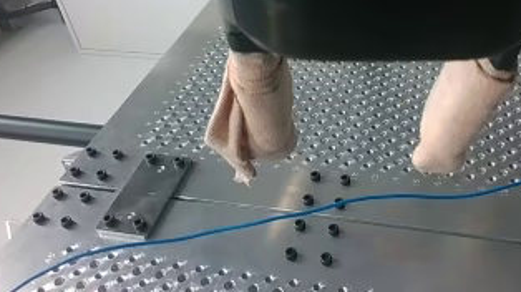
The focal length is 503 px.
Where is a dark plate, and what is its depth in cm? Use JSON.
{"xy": [145, 193], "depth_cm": 48.1}
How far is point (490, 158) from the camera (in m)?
0.501
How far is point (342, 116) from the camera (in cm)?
56.5
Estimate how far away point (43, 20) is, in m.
2.237
